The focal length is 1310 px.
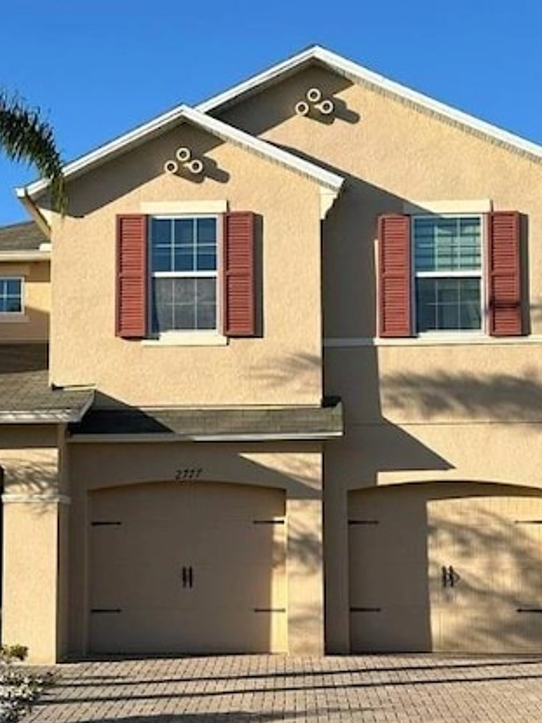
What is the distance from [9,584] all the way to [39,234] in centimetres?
647

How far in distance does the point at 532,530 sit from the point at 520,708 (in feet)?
16.1

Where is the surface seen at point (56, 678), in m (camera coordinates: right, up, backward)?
(-2.50, -3.71, -15.08)

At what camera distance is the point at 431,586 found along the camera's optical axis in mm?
17865

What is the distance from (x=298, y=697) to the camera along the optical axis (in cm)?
1390

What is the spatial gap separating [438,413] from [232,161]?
4.44 metres

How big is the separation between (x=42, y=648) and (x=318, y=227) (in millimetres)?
6680

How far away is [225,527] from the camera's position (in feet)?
57.8

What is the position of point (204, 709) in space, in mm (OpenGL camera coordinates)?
(-664, -3503, -13055)

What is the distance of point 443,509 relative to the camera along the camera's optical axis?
1802cm

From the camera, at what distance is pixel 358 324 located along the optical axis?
59.6 feet

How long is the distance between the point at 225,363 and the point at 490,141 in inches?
189

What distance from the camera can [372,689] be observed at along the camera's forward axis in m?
14.6

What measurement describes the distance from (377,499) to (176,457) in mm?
2840

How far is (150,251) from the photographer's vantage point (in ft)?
59.0

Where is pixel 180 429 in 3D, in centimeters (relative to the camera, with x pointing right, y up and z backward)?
(-119, -89, -1714)

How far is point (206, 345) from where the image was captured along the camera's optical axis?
17812 millimetres

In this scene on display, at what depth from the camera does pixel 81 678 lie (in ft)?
49.7
